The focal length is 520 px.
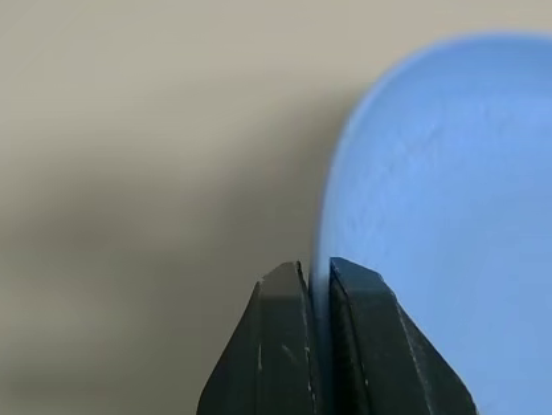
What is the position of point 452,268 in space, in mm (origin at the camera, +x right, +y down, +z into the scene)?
(43, 15, 129)

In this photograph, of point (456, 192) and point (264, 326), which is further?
point (456, 192)

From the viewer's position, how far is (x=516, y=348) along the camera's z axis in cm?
12.1

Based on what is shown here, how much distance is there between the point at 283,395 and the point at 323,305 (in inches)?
0.98

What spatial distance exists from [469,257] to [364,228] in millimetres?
29

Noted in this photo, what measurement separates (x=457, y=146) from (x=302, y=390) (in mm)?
104

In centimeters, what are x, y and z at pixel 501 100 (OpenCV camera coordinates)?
(6.7, -3.2, 15.8)

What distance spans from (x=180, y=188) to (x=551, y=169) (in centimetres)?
11.1

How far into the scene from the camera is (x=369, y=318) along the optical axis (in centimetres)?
7.4

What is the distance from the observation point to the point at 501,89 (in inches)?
6.20

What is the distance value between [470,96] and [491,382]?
0.081m

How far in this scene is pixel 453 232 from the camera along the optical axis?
13.4 cm

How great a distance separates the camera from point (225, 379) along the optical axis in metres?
0.067

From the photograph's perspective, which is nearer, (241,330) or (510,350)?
(241,330)

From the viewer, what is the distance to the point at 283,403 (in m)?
0.062

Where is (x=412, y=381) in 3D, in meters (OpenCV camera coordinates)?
(0.017, 0.022, 0.065)

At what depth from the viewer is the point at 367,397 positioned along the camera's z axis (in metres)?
0.063

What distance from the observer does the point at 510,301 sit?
0.421ft

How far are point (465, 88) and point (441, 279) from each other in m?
0.060

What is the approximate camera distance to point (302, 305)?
77 mm
